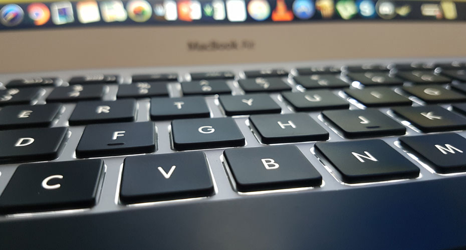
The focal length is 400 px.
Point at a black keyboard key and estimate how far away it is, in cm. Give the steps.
Pixel: (367, 160)
Endpoints: (317, 150), (418, 170)
Apparent span = √((418 − 317)² + (170 − 150)²) = 103 px
Actual span ≈ 2.0 cm
Distance from the camera = focal length × actual span ÷ apparent span = 400 × 2.0 ÷ 103 = 7.8 cm
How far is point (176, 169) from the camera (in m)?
0.075
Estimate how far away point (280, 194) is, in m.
0.071
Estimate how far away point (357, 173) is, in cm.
7.5
